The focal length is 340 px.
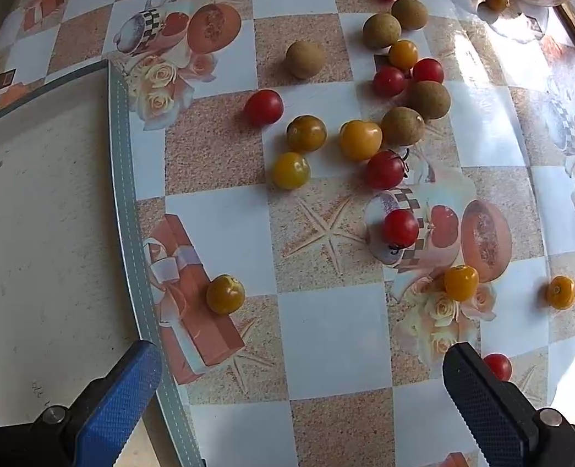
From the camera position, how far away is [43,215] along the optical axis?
199 millimetres

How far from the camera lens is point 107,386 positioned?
0.08 metres

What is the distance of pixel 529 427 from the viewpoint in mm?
54

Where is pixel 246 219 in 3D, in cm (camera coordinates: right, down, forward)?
(-2.4, -0.9, 20.1)

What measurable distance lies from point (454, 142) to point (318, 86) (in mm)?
98

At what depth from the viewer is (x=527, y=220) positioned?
0.637ft

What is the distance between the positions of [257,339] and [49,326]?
0.15 metres

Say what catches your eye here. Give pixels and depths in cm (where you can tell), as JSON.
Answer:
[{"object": "checked tablecloth", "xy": [324, 331], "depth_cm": 19.2}, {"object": "red tomato", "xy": [498, 364]}, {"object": "white tray", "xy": [38, 255], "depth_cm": 19.5}]

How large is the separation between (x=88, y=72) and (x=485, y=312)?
30.8 cm

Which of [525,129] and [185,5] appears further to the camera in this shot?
[185,5]

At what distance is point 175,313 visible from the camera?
7.68 inches

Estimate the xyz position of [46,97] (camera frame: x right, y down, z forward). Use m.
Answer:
(-0.176, -0.101, 0.187)

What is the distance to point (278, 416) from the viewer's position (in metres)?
0.19

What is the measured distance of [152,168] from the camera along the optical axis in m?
0.21

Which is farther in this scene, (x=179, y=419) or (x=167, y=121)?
(x=167, y=121)

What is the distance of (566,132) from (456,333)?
19.2 cm

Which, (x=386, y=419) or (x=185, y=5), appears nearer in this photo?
(x=386, y=419)

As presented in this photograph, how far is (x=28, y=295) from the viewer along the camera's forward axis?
19.2 cm
